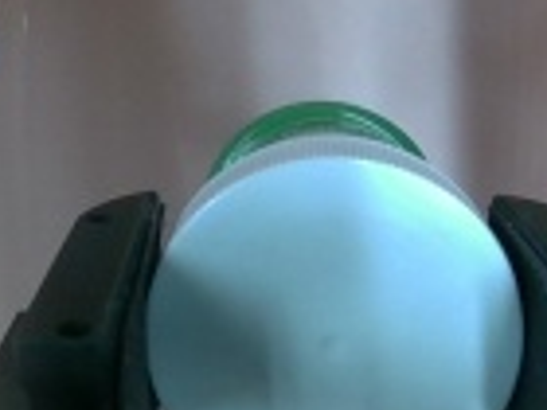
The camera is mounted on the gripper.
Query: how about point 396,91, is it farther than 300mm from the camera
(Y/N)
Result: N.
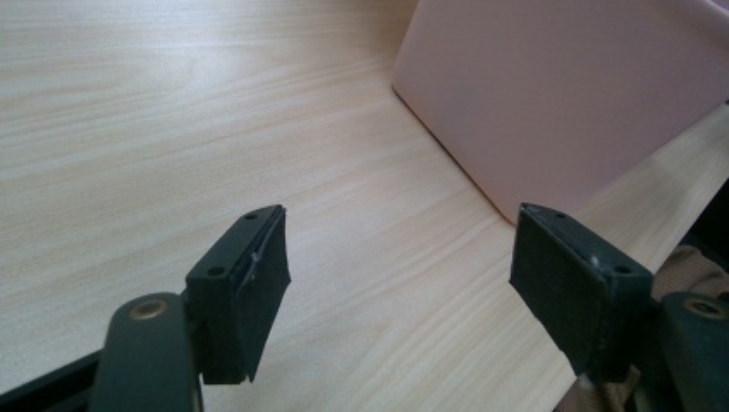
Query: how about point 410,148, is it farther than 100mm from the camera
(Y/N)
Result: Y.
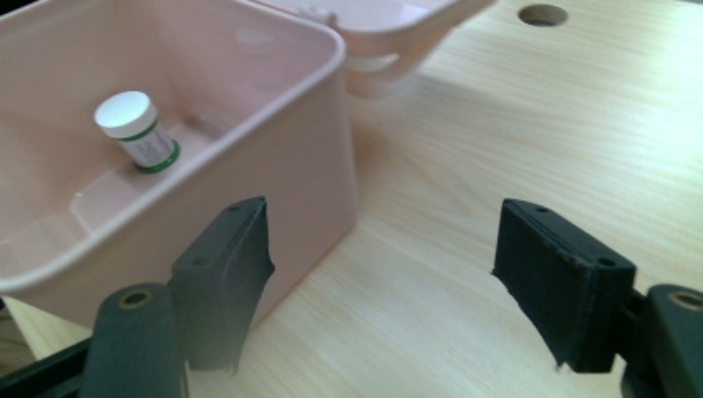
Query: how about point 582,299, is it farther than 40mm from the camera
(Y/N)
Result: Y.
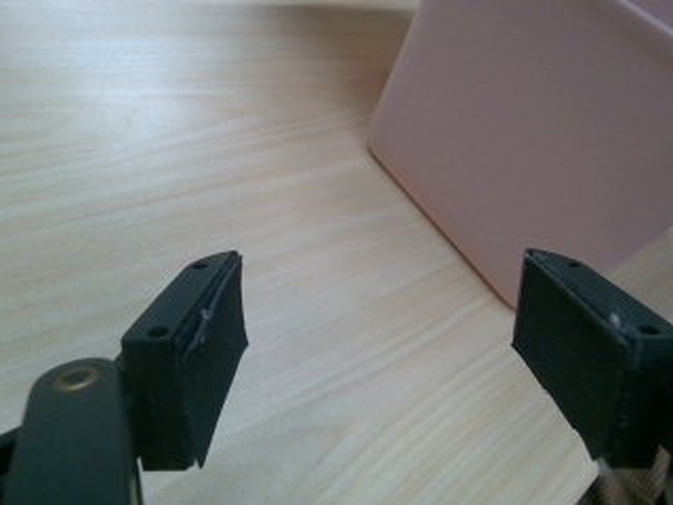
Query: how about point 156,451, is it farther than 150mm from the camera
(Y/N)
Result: N.
